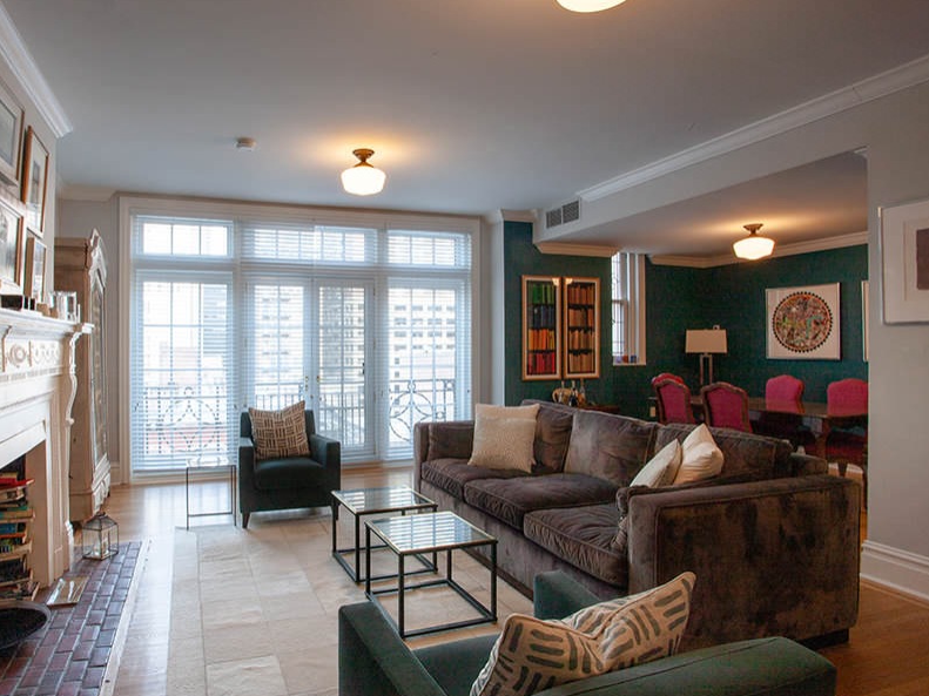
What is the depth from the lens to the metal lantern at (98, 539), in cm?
365.6
